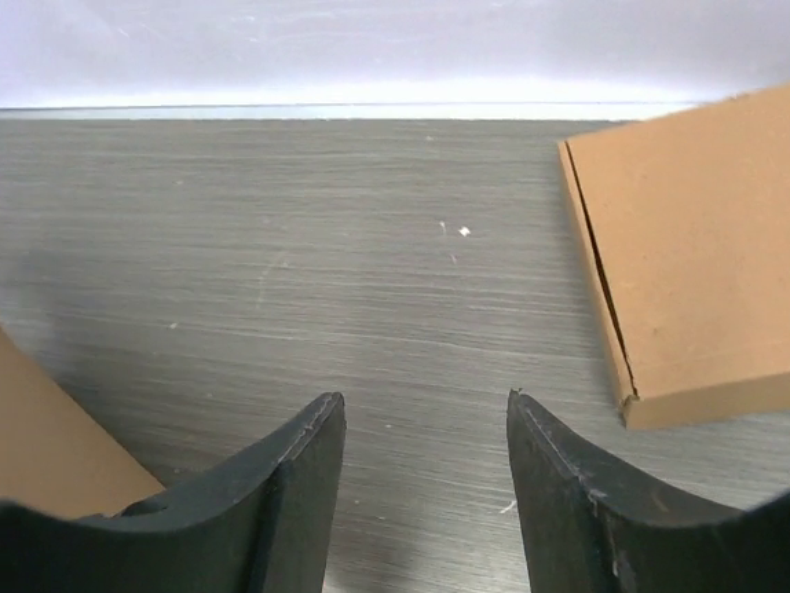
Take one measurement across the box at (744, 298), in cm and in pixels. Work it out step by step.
Physical size ≈ 19.7 cm
Edges: (717, 104), (761, 410)
Apparent size = √((761 - 717)² + (410 - 104)²) = 309 px
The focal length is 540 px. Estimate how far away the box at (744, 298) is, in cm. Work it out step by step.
Distance = focal length · physical size / apparent size = 540 · 19.7 / 309 = 34.4 cm
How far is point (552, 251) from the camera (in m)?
0.41
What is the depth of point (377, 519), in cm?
37.9
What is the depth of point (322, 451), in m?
0.12
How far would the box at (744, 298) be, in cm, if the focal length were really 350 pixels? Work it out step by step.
Distance = focal length · physical size / apparent size = 350 · 19.7 / 309 = 22.3 cm
